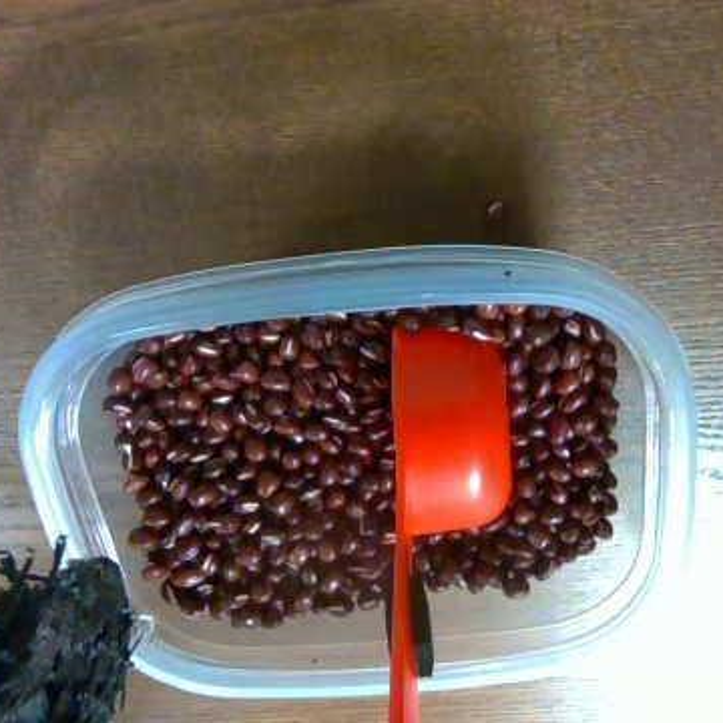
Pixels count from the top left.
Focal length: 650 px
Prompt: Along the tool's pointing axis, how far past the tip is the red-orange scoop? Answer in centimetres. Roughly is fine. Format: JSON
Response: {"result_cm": 8}

